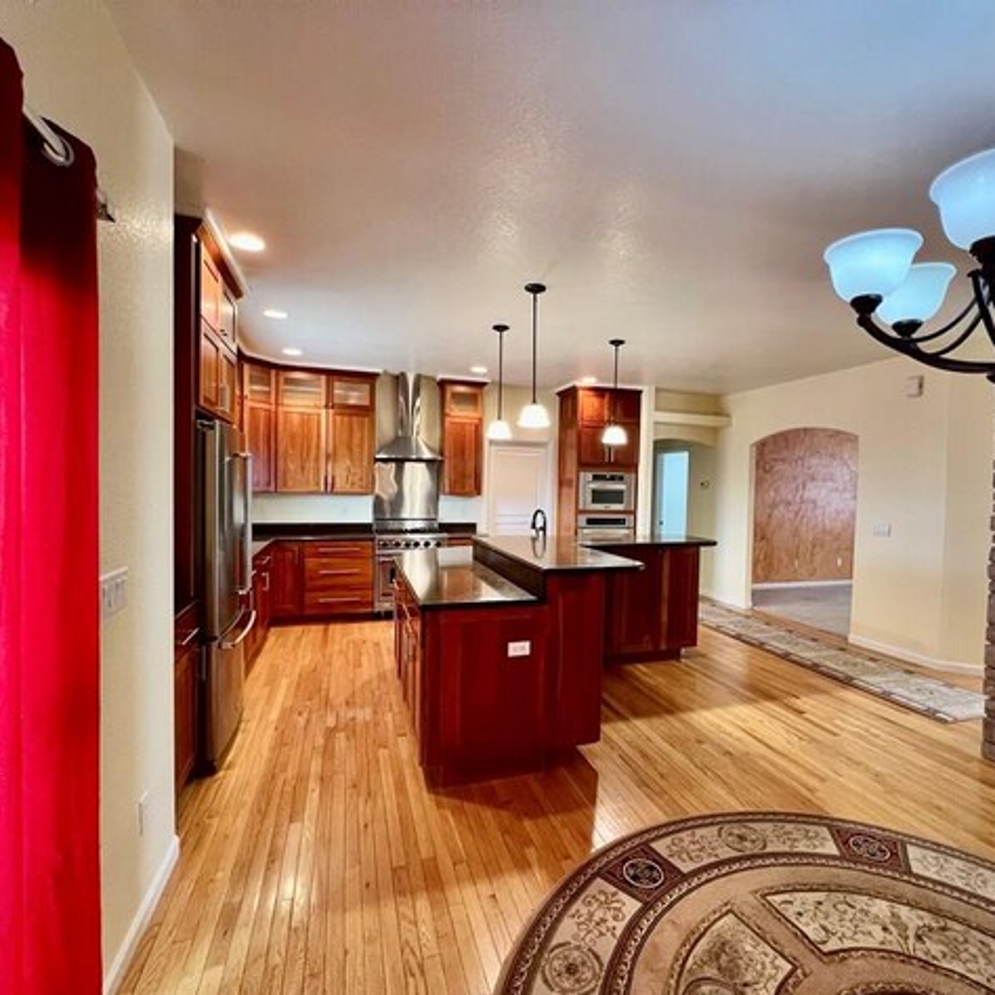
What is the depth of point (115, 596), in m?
1.53
